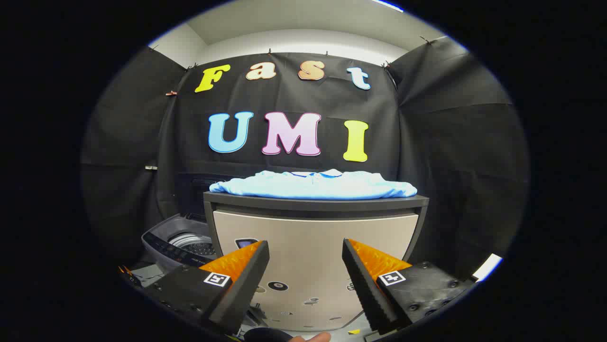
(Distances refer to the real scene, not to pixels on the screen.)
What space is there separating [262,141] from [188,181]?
0.52 metres

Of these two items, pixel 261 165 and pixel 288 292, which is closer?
pixel 288 292

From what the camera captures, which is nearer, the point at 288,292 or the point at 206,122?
the point at 288,292

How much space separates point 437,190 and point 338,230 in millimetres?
814

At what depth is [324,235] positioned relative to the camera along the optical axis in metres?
0.21

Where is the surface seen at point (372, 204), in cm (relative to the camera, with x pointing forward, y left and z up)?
(21.4, -9.9, -4.6)

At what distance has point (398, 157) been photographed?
3.090ft

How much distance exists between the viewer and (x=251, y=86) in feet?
2.82

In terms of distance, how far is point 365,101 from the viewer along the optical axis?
922 mm

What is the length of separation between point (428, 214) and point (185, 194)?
1281 mm

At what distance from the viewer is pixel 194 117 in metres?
0.82

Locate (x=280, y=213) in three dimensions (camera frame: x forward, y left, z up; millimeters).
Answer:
(214, 38, -58)

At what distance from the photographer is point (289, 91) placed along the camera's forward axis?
89.1 centimetres

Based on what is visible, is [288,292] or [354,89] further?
[354,89]

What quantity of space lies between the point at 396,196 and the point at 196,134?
1.17 m

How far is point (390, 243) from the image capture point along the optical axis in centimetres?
21.5

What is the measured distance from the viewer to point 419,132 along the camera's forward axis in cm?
75.9
